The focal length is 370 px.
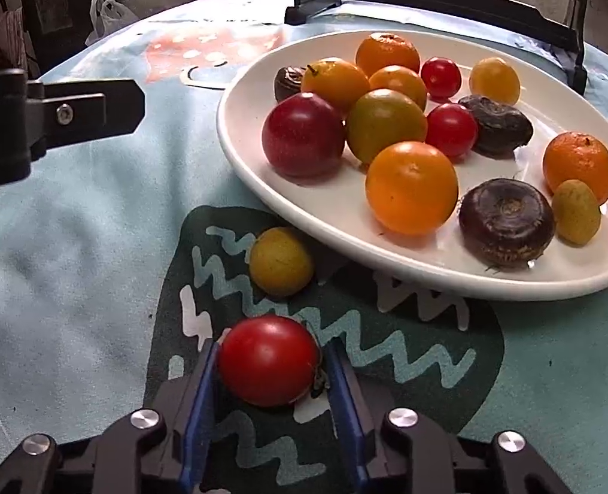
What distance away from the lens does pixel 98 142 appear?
0.751 ft

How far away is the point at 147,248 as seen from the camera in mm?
164

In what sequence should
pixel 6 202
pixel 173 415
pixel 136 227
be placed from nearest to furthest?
pixel 173 415 < pixel 136 227 < pixel 6 202

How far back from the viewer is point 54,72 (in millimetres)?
339

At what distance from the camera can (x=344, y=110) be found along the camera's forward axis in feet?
0.576

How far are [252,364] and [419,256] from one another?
0.260ft

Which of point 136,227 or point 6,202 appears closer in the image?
point 136,227

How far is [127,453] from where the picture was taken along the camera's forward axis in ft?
0.197

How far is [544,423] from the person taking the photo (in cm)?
10.1

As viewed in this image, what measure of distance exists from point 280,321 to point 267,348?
1.1cm

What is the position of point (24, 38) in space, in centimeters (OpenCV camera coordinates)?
(-134.1, -105.2, 119.2)

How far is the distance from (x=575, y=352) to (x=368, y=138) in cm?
13.3

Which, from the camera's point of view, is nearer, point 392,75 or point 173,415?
point 173,415

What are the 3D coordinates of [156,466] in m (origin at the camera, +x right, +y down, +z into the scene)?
(-0.030, 0.046, 0.063)

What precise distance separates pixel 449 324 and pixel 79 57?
0.482m

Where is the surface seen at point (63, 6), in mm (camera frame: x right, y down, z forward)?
(-990, -1043, 1062)

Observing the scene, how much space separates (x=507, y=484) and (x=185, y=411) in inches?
2.96

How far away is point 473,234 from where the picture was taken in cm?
13.7

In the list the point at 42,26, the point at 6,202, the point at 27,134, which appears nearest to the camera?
the point at 27,134

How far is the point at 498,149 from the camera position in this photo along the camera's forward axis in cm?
18.6

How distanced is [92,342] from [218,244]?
0.071 metres

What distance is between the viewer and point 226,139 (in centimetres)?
15.6

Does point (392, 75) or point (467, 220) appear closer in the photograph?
point (467, 220)
